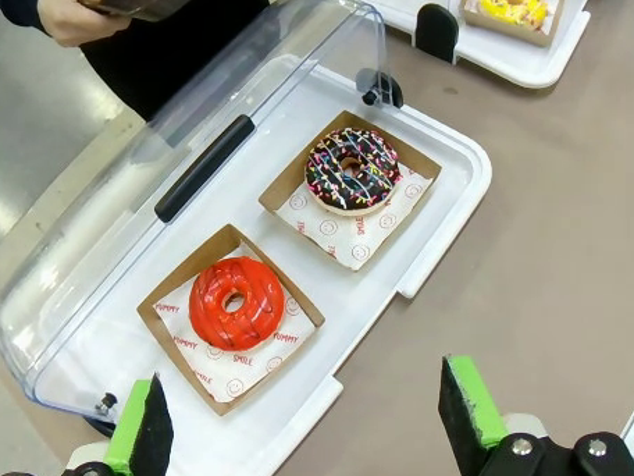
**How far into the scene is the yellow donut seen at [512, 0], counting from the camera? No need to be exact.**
It's 0.58 meters away.

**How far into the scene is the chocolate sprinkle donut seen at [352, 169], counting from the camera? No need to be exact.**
It's 0.50 meters away.

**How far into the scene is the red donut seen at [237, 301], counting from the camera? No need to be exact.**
It's 0.47 meters away.

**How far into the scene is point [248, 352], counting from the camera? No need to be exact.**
It's 0.47 meters away.

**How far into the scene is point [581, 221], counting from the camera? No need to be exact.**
It's 0.48 meters away.

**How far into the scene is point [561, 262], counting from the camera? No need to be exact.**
It's 0.47 meters away.

